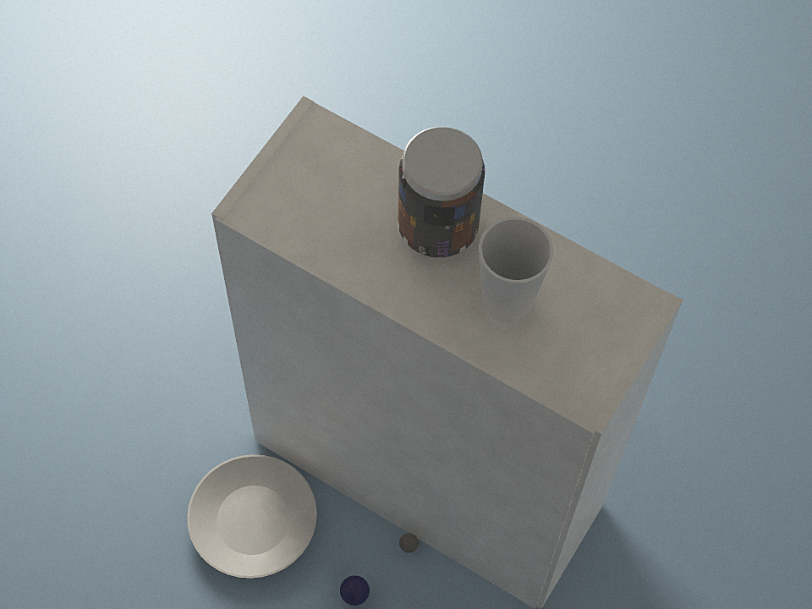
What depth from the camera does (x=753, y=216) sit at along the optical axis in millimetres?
2385

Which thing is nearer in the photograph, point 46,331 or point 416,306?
point 416,306

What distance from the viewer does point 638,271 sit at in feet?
7.681

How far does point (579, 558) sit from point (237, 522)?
0.471 m

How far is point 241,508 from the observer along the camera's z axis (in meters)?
2.163

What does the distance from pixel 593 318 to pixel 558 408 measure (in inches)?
4.18

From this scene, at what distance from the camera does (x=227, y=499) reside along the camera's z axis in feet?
7.116

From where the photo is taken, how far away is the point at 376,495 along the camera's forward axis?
82.60 inches

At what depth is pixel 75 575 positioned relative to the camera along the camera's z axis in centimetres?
212.2

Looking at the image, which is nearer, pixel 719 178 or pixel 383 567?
pixel 383 567

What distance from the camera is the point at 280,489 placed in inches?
85.57

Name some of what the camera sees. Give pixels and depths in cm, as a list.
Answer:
- ball (408,543): 212.3 cm

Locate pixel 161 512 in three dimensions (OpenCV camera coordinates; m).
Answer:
(-0.336, 0.286, 2.164)

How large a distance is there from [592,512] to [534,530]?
21.0 cm

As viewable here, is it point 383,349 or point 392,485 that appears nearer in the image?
point 383,349

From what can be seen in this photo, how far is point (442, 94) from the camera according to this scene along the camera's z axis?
2475 mm

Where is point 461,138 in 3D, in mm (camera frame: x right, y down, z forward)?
(54, -162, 1536)

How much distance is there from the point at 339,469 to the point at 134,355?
376 millimetres
